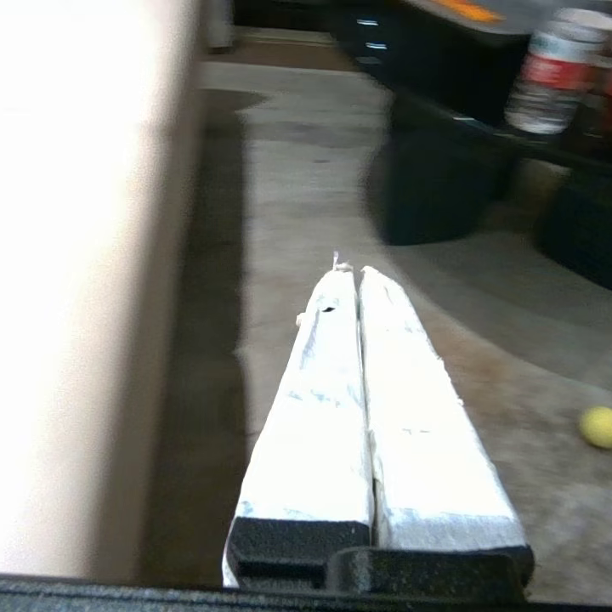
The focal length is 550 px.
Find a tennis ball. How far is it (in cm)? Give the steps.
Pixel: (604, 426)
Endpoints: (599, 449), (608, 407)
Apparent span = √((608 − 599)² + (449 − 407)²) = 43 px
Physical span ≈ 7.1 cm
Depth = focal length × physical span ÷ apparent span = 550 × 7.1 ÷ 43 = 90.8 cm
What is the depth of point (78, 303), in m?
0.444
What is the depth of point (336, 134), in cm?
153.8
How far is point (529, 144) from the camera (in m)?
0.703
